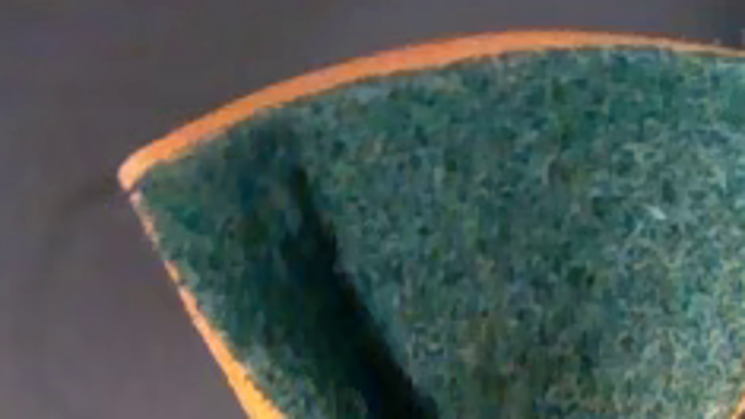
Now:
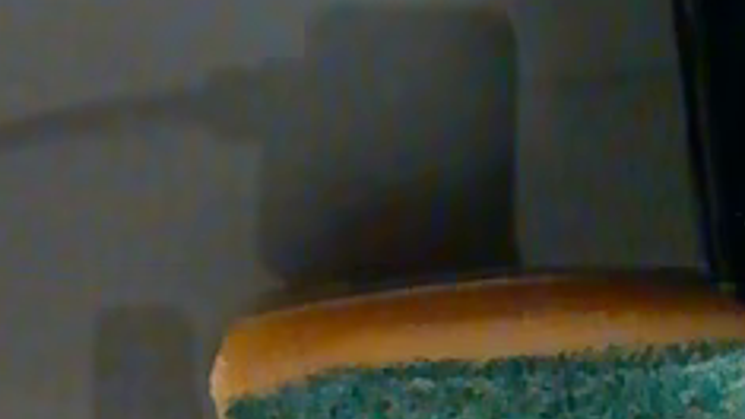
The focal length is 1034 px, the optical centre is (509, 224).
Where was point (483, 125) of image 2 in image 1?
hidden
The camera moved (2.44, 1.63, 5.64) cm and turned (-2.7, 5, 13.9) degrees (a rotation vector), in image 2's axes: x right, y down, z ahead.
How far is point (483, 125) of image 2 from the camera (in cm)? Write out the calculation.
Same point in image 1: hidden, so can't triangulate
Depth ≈ 11.4 cm
